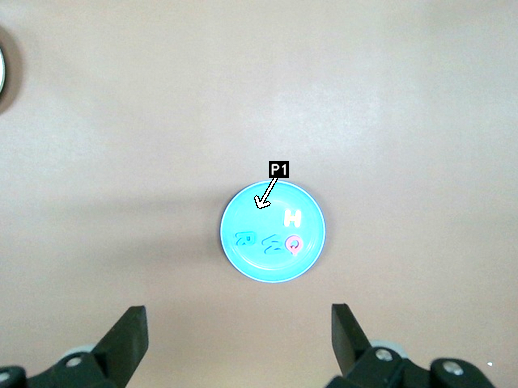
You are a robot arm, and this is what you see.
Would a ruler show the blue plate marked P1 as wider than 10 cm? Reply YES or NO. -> YES
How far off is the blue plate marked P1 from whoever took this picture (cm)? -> 60.7 cm
